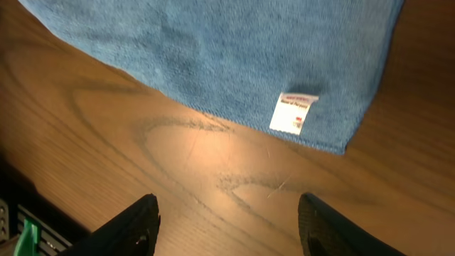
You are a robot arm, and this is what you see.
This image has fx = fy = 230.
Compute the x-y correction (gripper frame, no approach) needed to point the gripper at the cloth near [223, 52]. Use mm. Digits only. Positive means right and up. -2, 51
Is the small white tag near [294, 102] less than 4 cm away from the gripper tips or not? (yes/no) no
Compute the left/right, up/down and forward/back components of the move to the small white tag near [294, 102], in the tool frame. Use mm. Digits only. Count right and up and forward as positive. 46, 22, 76
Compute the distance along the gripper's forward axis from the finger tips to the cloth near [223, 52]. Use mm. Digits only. 99
